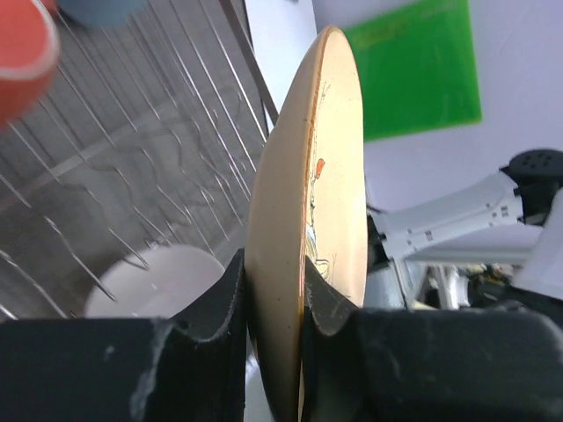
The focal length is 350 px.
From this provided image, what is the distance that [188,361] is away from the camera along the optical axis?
4.1cm

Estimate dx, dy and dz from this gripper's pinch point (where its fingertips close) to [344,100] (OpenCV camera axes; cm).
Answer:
(4.0, -8.5, 5.6)

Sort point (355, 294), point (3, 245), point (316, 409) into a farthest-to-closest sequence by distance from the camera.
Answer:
point (3, 245), point (355, 294), point (316, 409)

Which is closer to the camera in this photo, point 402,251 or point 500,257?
point 402,251

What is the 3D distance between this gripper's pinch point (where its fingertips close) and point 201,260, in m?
0.226

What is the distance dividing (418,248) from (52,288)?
18.04 inches

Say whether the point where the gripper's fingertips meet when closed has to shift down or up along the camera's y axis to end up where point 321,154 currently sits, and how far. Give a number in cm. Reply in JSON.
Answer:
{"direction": "up", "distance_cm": 5.2}

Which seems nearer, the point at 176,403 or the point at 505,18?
the point at 176,403

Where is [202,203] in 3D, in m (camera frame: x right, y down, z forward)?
(-0.101, -0.012, 0.438)

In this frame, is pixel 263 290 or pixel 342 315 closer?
pixel 342 315

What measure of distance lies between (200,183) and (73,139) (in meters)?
0.153

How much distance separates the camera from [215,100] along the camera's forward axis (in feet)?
1.523

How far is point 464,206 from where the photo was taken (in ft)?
1.623

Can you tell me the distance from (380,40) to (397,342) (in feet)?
2.369

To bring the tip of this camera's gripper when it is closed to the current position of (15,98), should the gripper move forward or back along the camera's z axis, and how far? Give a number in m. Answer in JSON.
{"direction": "forward", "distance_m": 0.041}

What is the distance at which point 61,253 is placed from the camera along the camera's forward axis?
305mm

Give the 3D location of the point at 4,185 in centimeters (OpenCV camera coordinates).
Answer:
(-22.3, -2.2, 27.4)

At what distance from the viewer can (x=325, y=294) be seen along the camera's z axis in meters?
0.094

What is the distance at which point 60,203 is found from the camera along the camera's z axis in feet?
1.003

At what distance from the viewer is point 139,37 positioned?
37.7cm

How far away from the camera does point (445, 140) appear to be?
708 mm

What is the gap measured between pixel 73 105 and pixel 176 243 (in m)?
0.176

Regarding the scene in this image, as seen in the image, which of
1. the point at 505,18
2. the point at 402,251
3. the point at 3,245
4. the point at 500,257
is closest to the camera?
the point at 3,245

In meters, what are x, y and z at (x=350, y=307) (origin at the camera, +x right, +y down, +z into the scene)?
(0.017, 0.024, 0.086)

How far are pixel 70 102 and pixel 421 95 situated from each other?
0.595 m

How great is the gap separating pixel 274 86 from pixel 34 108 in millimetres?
360

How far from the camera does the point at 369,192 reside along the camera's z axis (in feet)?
2.847
